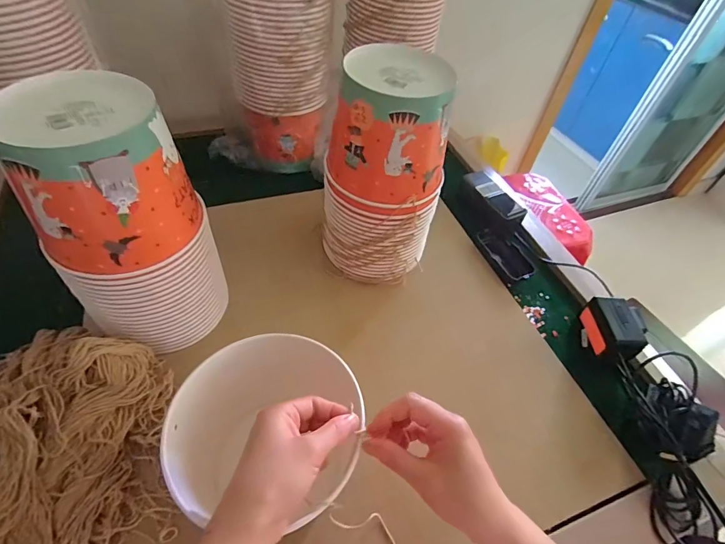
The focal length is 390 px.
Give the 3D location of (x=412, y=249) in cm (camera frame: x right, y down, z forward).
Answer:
(7.3, -3.2, 56.3)

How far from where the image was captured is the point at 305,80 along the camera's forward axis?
62.5cm

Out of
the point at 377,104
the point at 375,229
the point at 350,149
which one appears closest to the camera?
the point at 377,104

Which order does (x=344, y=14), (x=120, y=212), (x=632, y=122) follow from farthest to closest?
1. (x=632, y=122)
2. (x=344, y=14)
3. (x=120, y=212)

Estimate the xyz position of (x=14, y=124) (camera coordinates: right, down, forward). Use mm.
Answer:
(-277, -117, 310)

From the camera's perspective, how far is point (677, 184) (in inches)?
81.75

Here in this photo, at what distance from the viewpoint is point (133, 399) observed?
427 millimetres

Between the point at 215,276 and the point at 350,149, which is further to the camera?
the point at 215,276

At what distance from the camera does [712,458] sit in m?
0.465

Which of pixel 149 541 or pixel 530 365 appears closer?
pixel 149 541

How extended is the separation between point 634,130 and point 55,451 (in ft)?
7.286

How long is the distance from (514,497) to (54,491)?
46.8cm

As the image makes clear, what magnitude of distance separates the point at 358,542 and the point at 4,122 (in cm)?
48.2

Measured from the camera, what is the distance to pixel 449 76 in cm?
44.3

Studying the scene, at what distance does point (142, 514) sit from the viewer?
0.377 metres

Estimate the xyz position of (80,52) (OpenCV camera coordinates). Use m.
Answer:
(-0.370, -0.288, 0.511)

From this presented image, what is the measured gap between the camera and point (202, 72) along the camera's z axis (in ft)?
2.187

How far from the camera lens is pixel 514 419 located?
494 mm

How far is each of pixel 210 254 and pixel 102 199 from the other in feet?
0.592

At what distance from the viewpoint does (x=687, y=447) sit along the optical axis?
435mm

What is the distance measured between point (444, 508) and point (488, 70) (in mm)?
1291

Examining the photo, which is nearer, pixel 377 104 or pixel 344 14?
pixel 377 104

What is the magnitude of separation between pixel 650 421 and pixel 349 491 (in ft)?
1.177
